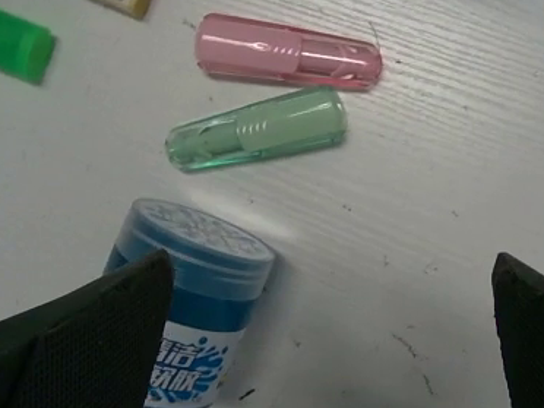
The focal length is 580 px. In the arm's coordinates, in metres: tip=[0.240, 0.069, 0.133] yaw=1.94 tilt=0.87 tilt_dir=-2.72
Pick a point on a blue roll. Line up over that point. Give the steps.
Blue roll: pixel (187, 296)
Going straight down, the gripper lands at: (358, 229)
Gap right in the picture ≈ -0.061 m
Gap up in the picture ≈ -0.021 m
Picture right, in the arm's axes = (cos(yaw), sin(yaw)) = (cos(1.94), sin(1.94)) = (-0.361, 0.933)
Picture up, in the arm's axes = (-sin(yaw), cos(yaw)) = (-0.933, -0.361)
Move = gap right · picture right + gap up · picture up = -0.061 · (-0.361, 0.933) + (-0.021) · (-0.933, -0.361) = (0.042, -0.049) m
New position = tip + move = (0.240, 0.069) + (0.042, -0.049) = (0.282, 0.020) m
Distance to move = √(0.042² + (-0.049)²) = 0.065 m
Lined up before the move (within 0.02 m)? 0.065 ≥ 0.02, so no
